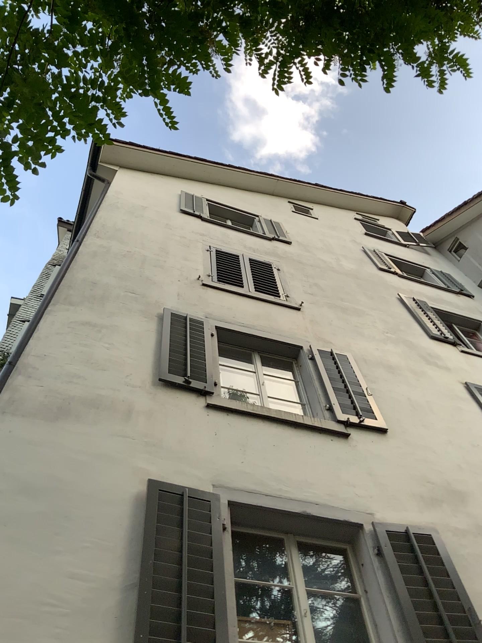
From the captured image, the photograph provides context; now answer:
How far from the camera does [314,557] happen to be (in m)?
4.18

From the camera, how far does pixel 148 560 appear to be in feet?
10.7

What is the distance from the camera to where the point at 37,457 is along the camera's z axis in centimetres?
369

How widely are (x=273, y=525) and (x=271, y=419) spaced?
110 cm

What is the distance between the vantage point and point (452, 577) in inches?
154

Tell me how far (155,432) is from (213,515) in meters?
0.90

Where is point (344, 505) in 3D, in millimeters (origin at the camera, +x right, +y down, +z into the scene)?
(800, 1448, 4215)

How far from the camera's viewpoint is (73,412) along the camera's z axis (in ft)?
13.7

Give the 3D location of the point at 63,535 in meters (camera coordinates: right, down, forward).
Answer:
(-1.08, 1.30, 3.25)

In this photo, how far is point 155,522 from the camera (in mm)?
3475

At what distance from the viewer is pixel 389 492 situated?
4.52 metres

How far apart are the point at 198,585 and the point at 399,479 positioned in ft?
7.39

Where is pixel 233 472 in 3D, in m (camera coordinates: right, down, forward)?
(-0.07, 1.18, 4.17)

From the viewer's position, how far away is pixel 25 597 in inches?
114

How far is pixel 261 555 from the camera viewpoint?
161 inches
